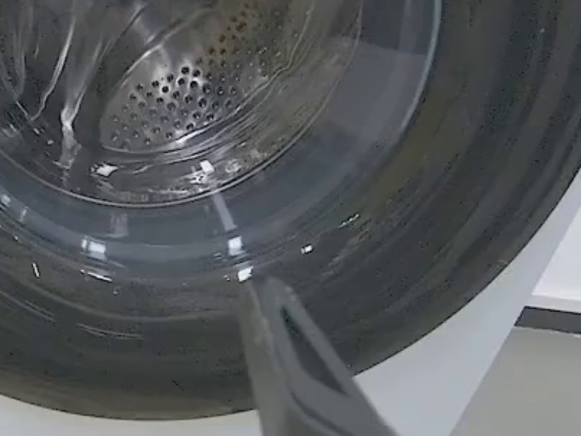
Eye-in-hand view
What's the depth of the door seen at 178,45 in this frame?
=> 0.476 meters.
Where along the depth axis is pixel 127,338, counting from the camera?
=> 0.470 meters.
What's the distance to pixel 384,299 from the camera position?
=> 0.502 meters.
What's the camera depth reading for pixel 345,143?
=> 0.513 meters.
At what distance from the camera does pixel 274,107 appear?
=> 0.513 meters.
Give me the range from the camera to pixel 123,16.
=> 0.454 meters.
Give me the range from the camera to pixel 143,36.
=> 0.466 meters.
